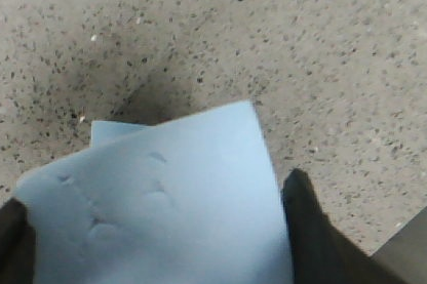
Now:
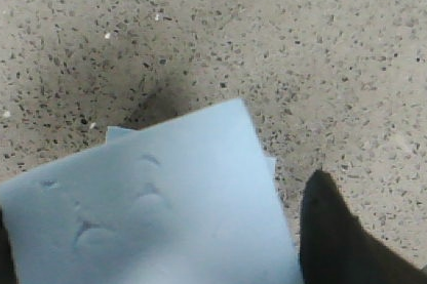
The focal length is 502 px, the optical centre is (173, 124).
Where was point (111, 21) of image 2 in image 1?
[96, 24]
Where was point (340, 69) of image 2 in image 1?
[304, 63]
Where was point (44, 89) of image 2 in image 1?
[37, 87]
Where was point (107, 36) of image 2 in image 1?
[93, 38]
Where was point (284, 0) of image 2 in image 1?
[253, 3]
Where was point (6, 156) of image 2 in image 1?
[3, 148]
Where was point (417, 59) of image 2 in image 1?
[373, 54]
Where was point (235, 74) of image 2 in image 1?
[210, 70]
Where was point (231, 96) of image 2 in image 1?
[206, 91]
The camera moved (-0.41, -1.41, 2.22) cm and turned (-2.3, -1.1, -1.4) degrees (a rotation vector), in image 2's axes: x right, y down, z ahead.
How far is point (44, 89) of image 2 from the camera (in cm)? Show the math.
In image 1: (37, 87)
Lens distortion: small
Without the rotation = (37, 87) rotated by (2.3, 1.1, 1.4) degrees = (48, 64)
Parallax in y = 64 − 89 = -25 px
Pixels from centre = 64 − 124 = -60 px
Depth = (focal length × move down − pixels from centre × move ahead) / parallax = (502 × (-1.41) − (-60) × 2.22) / (-25) = (-707.82 − (-133.2)) / (-25) = -574.62 / (-25) = 23.0 cm
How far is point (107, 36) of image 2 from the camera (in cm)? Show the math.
In image 1: (93, 38)
Lens distortion: small
Without the rotation = (93, 38) rotated by (2.3, 1.1, 1.4) degrees = (105, 16)
Parallax in y = 16 − 36 = -20 px
Pixels from centre = 16 − 124 = -108 px
Depth = (focal length × move down − pixels from centre × move ahead) / parallax = (502 × (-1.41) − (-108) × 2.22) / (-20) = (-707.82 − (-239.76)) / (-20) = -468.06 / (-20) = 23.4 cm
